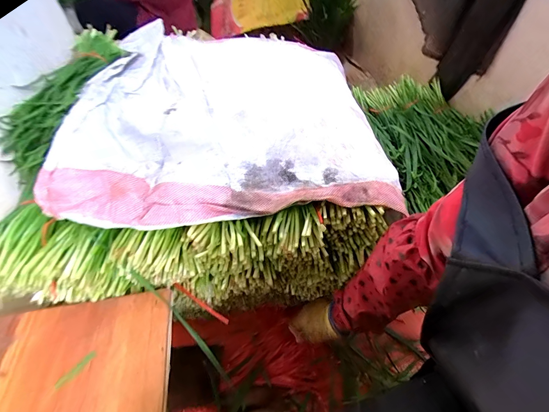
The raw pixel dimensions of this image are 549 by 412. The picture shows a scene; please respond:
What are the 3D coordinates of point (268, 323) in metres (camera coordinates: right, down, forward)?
(-0.014, 0.278, 0.665)

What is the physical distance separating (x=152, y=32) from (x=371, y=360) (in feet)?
2.830

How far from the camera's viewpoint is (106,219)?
1.333 ft

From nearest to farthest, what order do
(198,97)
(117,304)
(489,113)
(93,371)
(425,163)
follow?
(93,371), (117,304), (198,97), (425,163), (489,113)

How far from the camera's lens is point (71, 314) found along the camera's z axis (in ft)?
1.347

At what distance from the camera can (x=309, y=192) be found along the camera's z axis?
0.457 m

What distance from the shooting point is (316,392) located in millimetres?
560

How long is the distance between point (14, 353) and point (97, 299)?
110 mm

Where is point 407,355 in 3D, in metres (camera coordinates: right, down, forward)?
(0.299, 0.336, 0.633)

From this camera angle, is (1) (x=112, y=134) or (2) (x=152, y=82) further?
(2) (x=152, y=82)

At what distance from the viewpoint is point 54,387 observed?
0.352 metres

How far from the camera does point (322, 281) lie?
523mm

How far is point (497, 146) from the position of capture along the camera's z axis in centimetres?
22.7

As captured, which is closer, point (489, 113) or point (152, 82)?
point (152, 82)

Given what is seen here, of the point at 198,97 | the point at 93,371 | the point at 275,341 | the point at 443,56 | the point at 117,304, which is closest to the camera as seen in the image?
the point at 93,371

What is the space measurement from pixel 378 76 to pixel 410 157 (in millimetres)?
753

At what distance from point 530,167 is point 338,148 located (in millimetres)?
355

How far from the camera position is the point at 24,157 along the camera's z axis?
0.461 m

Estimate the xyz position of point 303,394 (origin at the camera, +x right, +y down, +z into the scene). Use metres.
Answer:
(0.057, 0.376, 0.561)

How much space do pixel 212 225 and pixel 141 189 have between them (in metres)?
0.116

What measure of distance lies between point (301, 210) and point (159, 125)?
0.275 metres

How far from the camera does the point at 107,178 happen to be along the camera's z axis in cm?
40.0

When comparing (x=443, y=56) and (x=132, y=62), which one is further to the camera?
(x=443, y=56)
